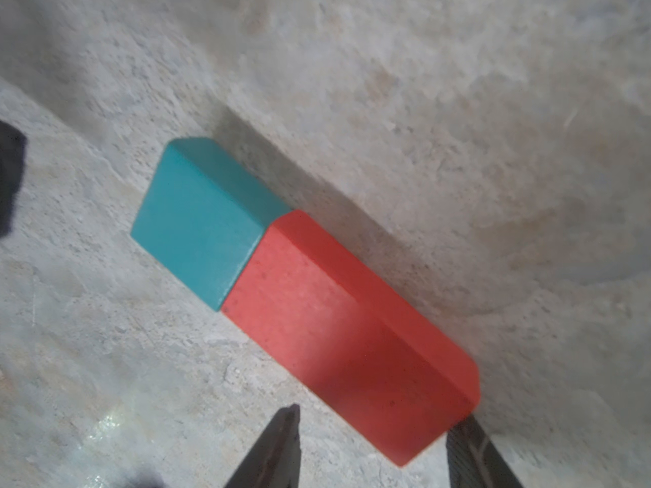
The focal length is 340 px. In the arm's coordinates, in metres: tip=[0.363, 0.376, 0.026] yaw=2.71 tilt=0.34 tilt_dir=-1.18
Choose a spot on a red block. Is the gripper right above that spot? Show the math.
Red block: at (352, 337)
Spot straight below the gripper: (373, 418)
Offset right in the picture ≈ -0.003 m
Offset up in the picture ≈ 0.028 m
Picture right, in the arm's axes = (cos(yaw), sin(yaw)) = (cos(2.71), sin(2.71)) = (-0.908, 0.418)
Picture up, in the arm's axes = (-sin(yaw), cos(yaw)) = (-0.418, -0.908)
Move = offset right × picture right + offset up × picture up = -0.003 × (-0.908, 0.418) + 0.028 × (-0.418, -0.908) = (-0.009, -0.027) m
New position = tip + move = (0.363, 0.376) + (-0.009, -0.027) = (0.354, 0.349) m
Length of the move = √((-0.009)² + (-0.027)²) = 0.028 m
Lined up (within 0.02 m)? 0.028 ≥ 0.02, so no
